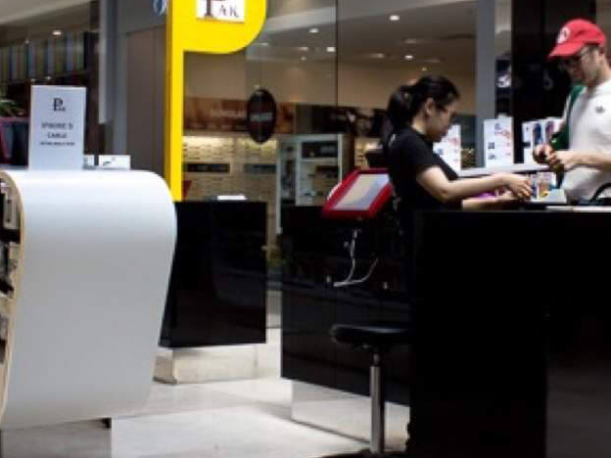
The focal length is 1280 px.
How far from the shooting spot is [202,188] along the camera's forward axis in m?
13.3

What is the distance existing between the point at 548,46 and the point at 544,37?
2.9 inches

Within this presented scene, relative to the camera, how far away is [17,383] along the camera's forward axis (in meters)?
4.59

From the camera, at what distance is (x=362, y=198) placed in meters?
5.53

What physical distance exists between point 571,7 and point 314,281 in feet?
14.6

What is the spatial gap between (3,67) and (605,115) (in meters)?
14.6

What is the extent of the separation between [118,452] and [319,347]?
3.47ft

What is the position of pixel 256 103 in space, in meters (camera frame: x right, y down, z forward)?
(-0.50, -1.28, 12.92)

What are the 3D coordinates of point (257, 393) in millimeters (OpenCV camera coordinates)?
(-262, 894, 6978)

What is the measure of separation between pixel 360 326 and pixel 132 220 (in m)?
0.91

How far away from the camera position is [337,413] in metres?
5.81

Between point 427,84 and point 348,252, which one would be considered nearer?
point 427,84

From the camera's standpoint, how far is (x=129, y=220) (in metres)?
4.66

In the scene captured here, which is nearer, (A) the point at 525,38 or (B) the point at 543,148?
(B) the point at 543,148

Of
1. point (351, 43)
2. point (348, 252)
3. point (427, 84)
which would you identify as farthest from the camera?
point (351, 43)

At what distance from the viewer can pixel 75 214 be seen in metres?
4.53

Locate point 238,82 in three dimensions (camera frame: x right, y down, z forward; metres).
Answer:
(-0.69, -1.51, 13.12)

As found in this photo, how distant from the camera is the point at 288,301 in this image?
20.3ft

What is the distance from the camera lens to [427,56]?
425 inches

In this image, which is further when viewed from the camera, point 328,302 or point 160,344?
point 160,344

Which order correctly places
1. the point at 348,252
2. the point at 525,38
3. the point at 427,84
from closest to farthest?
the point at 427,84, the point at 348,252, the point at 525,38

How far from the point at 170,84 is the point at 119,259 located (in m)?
3.90

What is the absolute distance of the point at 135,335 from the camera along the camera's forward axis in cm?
484
